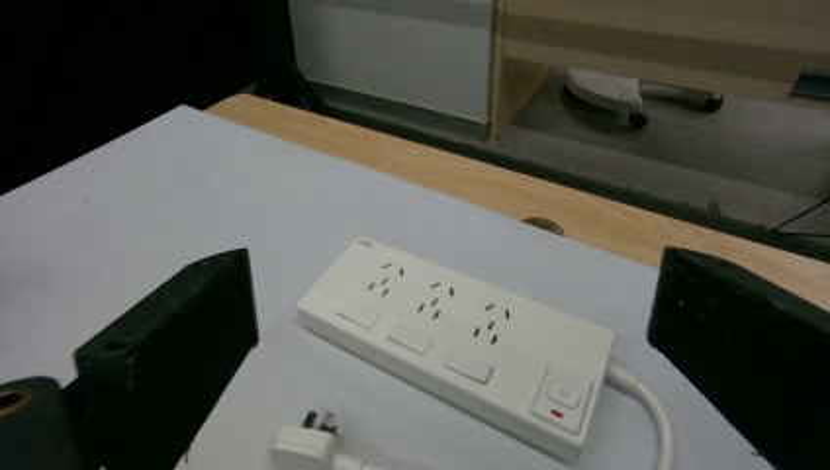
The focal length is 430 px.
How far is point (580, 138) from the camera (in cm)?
163.0
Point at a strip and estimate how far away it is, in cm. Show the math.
Pixel: (461, 343)
Endpoints: (330, 267), (596, 400)
Size in the image = √((596 − 330)² + (400 − 267)²) = 297 px
Real size ≈ 21.1 cm
Depth = focal length × real size / size in the image = 430 × 21.1 / 297 = 30.5 cm
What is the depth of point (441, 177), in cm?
49.8
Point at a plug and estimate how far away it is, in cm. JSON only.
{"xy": [304, 443], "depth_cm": 23.6}
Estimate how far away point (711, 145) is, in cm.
153.8
